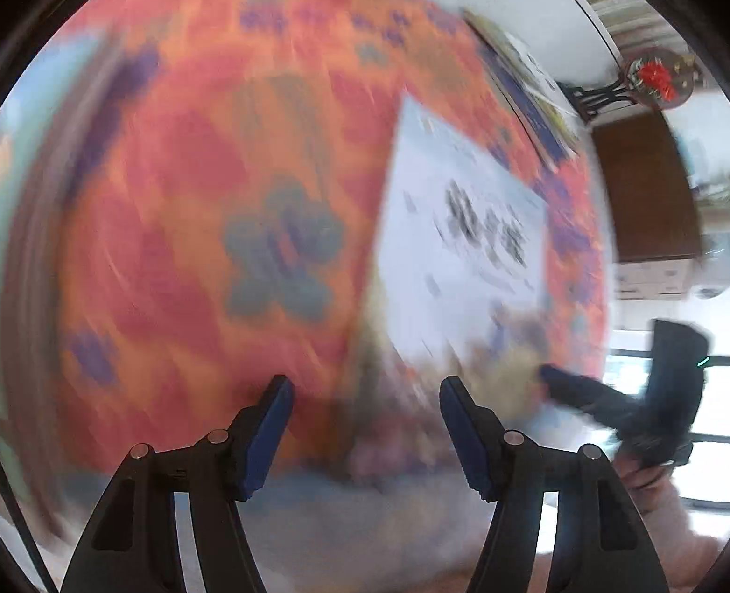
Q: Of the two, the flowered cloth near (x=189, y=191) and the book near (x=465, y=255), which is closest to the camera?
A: The flowered cloth.
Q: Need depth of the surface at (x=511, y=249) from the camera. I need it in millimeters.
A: 198 mm.
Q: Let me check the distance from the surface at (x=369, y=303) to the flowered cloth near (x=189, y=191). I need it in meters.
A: 0.097 m.
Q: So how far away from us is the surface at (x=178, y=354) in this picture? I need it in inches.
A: 3.8 in.
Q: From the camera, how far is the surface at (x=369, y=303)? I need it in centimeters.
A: 13.7 cm.
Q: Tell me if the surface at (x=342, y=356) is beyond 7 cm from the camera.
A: Yes.
